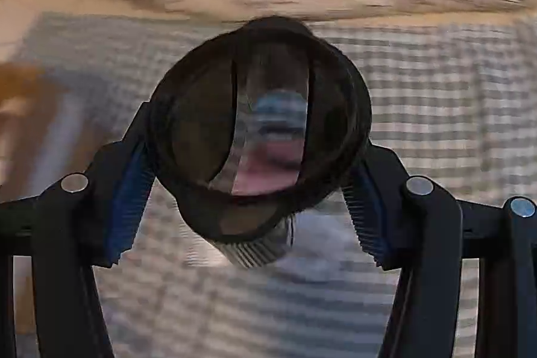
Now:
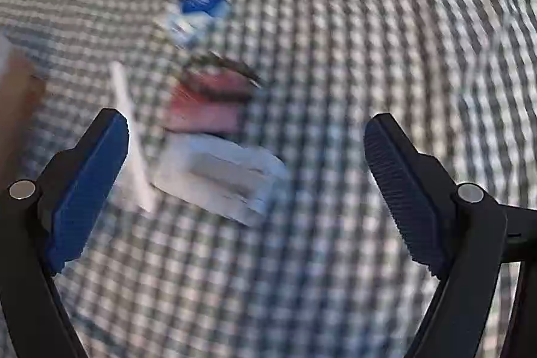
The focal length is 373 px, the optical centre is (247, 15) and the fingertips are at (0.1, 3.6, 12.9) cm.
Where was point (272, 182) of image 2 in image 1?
[333, 244]
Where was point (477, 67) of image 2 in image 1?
[515, 141]
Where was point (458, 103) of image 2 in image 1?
[496, 176]
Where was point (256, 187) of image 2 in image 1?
[320, 250]
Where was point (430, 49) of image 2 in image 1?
[474, 123]
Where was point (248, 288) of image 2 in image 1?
[308, 334]
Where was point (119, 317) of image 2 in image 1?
out of view
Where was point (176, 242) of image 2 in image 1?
[242, 294]
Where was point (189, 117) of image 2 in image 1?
[257, 183]
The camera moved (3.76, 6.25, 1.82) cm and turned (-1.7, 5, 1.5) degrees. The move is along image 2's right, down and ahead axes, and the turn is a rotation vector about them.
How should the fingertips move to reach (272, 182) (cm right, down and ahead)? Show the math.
In image 1: (333, 244)
Lens distortion: too large to triangulate
Estimated depth ≈ 27.7 cm
Right of the camera ≈ 2.0 cm
Down from the camera ≈ 13.4 cm
Offset = (right, down, depth) − fingertips = (2.0, 13.4, 27.7) − (0.1, 3.6, 12.9) = (1.9, 9.8, 14.8) cm
Would closing now pinch that exact spot? no
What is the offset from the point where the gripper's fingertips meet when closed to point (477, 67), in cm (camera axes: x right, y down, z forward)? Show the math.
In image 1: (515, 141)
Lens distortion: too large to triangulate
Estimated depth ≈ 29.5 cm
Right of the camera ≈ 21.3 cm
Down from the camera ≈ 4.8 cm
Offset = (right, down, depth) − fingertips = (21.3, 4.8, 29.5) − (0.1, 3.6, 12.9) = (21.2, 1.2, 16.6) cm
Would closing now pinch that exact spot? no
